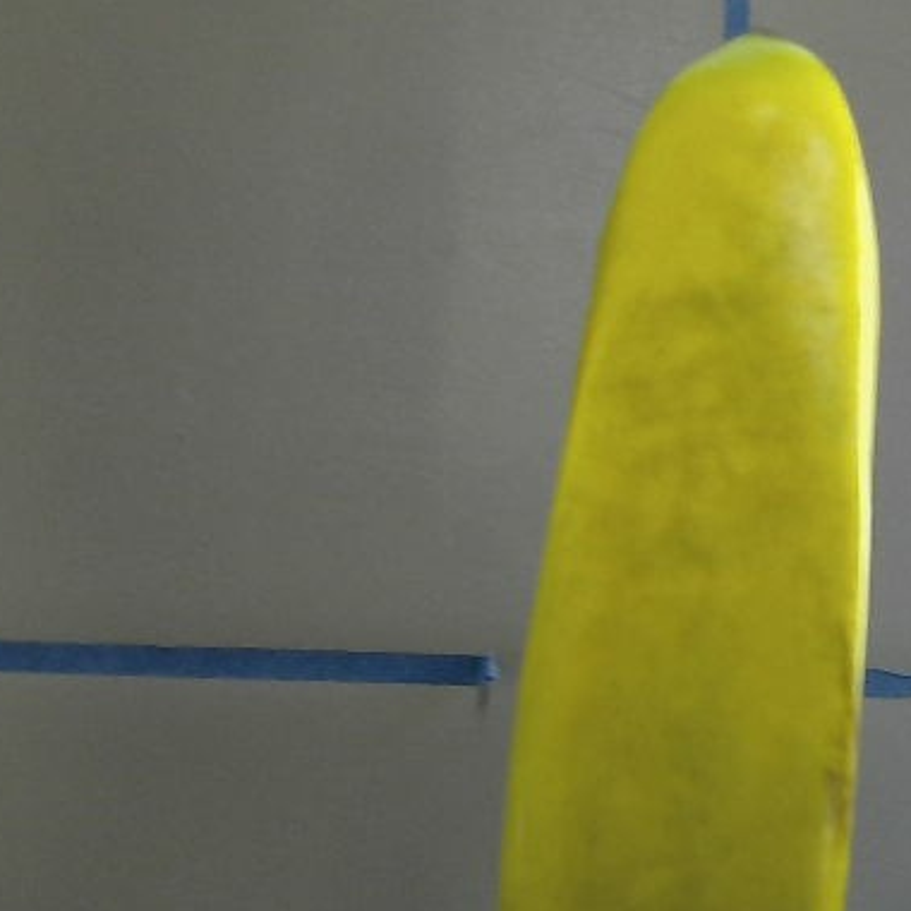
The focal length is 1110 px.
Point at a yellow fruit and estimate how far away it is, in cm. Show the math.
Position in the image: (679, 787)
Opposite edges: (548, 555), (866, 579)
Size in pixels = √((866 − 548)² + (579 − 555)²) = 319 px
Real size ≈ 3.4 cm
Distance from the camera = focal length × real size ÷ size in pixels = 1110 × 3.4 ÷ 319 = 11.8 cm
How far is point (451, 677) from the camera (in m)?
0.36
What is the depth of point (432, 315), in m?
0.39
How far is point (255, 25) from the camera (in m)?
0.42
